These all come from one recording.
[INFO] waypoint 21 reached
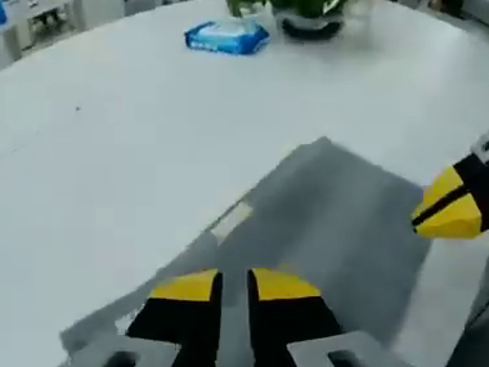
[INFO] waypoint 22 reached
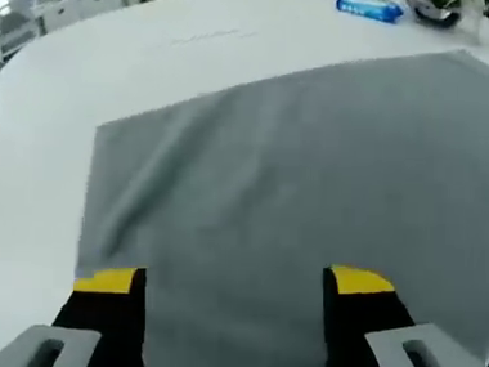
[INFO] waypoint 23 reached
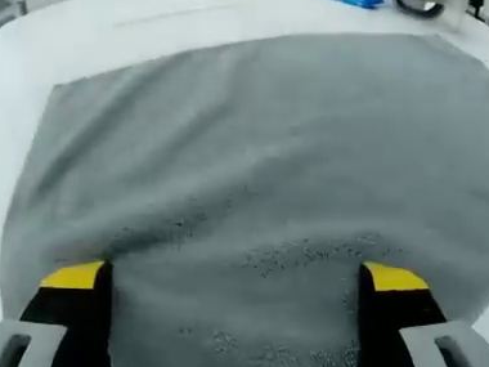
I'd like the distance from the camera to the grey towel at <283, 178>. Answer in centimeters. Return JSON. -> {"answer_cm": 14.6}
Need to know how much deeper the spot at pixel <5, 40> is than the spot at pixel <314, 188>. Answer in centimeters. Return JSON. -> {"answer_cm": 30.4}
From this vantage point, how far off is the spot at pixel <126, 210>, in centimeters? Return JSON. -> {"answer_cm": 13.8}
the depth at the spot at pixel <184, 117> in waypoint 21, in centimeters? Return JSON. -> {"answer_cm": 37.4}
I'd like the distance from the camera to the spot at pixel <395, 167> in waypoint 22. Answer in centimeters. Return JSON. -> {"answer_cm": 21.5}
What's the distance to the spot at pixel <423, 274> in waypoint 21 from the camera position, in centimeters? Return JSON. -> {"answer_cm": 21.5}
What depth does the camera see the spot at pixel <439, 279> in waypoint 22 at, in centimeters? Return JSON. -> {"answer_cm": 14.5}
